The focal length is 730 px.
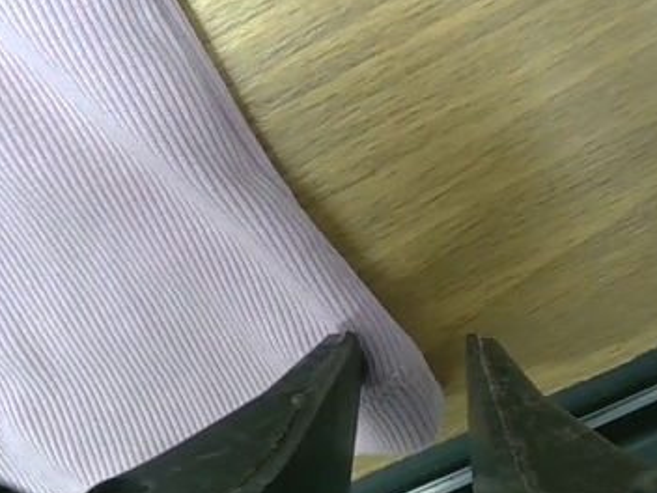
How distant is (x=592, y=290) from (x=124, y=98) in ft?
0.343

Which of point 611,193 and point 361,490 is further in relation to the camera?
point 361,490

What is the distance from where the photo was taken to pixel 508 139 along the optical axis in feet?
0.477

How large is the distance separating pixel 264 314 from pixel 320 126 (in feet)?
0.143

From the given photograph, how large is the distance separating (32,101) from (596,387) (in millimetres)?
136

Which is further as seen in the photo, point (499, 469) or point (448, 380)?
point (448, 380)

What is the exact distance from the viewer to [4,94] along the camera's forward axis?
15.3 centimetres

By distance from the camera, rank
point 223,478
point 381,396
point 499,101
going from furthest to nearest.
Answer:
point 381,396, point 499,101, point 223,478

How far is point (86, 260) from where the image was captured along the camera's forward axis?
0.163 m

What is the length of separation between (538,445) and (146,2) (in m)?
0.109

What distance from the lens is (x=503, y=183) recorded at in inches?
5.85

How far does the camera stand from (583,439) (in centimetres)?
8.5

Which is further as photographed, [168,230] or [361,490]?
[361,490]

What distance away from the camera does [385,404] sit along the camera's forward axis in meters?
0.164

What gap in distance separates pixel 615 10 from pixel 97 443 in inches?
5.81

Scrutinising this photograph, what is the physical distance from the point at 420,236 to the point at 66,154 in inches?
2.88

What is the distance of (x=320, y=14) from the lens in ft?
0.464

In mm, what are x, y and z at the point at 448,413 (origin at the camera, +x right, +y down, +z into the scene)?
(28, 39, 168)

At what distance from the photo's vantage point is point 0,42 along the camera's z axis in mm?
150

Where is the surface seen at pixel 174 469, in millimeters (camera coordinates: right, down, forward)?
(-17, 25, 84)

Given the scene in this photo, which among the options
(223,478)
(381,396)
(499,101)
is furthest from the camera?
(381,396)

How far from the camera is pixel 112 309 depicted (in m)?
0.166

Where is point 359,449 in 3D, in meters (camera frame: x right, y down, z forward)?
(0.007, 0.047, 0.169)
